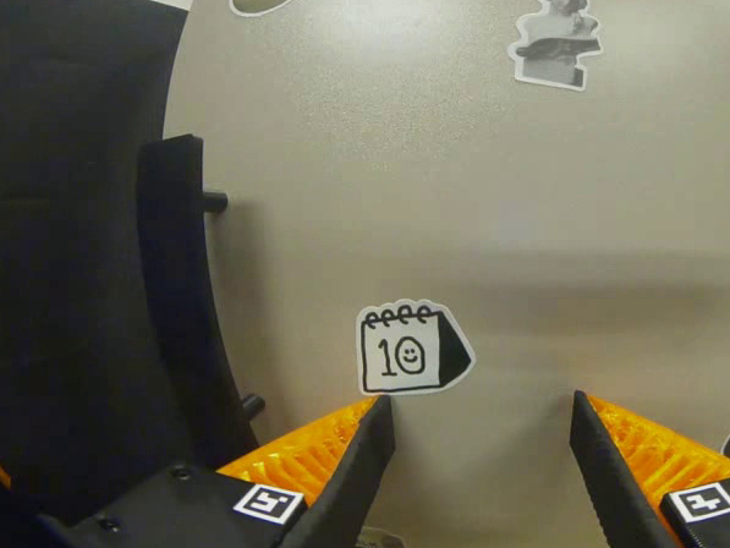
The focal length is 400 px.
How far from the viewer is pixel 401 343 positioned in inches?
5.73

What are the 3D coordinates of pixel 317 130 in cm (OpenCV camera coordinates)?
(-2.2, -6.3, 14.5)

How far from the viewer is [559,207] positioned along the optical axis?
120 mm

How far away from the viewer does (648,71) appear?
0.099 meters

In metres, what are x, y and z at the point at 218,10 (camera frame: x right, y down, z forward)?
(-0.096, -0.153, 0.156)

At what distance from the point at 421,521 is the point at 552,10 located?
0.273 metres

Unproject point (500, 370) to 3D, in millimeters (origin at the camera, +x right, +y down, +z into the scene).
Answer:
(49, 42, 136)

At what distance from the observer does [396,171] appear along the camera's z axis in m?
0.138

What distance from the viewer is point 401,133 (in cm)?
13.6

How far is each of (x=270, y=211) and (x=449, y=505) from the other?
0.556ft

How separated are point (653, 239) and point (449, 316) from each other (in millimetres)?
82

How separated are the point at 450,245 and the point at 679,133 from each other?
0.102m

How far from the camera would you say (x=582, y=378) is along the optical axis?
0.127 m

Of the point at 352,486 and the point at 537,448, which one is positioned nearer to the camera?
the point at 352,486

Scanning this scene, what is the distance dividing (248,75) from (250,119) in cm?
2.6

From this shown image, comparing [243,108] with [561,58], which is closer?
[561,58]

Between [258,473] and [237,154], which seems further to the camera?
[237,154]

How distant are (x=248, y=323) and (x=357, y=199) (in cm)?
7.7

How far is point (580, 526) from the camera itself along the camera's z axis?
13.6cm

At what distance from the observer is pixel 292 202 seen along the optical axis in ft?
0.495

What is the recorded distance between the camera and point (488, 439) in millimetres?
142
